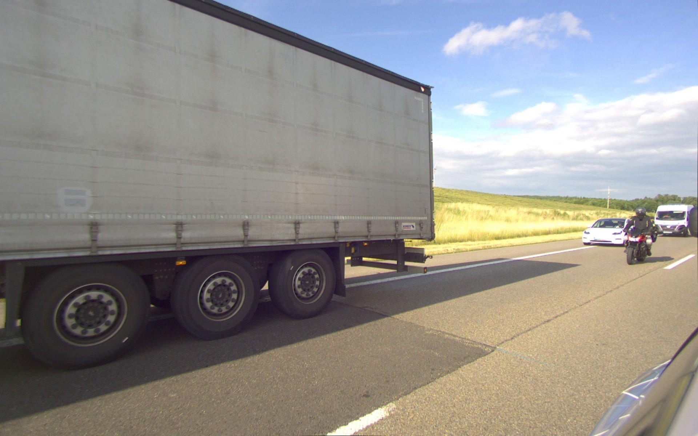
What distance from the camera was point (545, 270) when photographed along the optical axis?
386 inches

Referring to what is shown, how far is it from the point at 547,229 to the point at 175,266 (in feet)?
103

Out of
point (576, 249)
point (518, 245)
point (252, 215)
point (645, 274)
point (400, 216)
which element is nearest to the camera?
point (252, 215)

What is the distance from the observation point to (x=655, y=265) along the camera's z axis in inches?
424

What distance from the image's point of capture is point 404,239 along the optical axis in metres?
7.20

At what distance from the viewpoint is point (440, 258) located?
12640 mm

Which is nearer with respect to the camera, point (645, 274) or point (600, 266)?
point (645, 274)

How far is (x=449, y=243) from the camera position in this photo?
19.7 metres

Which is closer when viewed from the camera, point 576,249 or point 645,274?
point 645,274

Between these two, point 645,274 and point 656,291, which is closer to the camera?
point 656,291

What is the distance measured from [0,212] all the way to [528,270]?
1040 cm

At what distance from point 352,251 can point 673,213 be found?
34.9 metres

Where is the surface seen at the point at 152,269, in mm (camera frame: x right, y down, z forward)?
(-2257, 630, 4254)

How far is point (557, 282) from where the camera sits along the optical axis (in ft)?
26.0

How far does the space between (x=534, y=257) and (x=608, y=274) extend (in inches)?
151

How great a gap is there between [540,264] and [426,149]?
6269 mm

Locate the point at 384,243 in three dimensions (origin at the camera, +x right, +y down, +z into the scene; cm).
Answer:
(78, 55, 695)

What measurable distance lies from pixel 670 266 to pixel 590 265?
2.13 metres

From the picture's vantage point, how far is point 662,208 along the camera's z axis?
2912cm

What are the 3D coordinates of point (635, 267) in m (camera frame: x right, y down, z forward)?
(8.36, 1.48, 10.37)

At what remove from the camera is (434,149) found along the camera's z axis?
7227mm

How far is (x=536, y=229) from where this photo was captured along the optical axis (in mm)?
28432

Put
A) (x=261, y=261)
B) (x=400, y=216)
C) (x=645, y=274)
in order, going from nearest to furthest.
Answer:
1. (x=261, y=261)
2. (x=400, y=216)
3. (x=645, y=274)
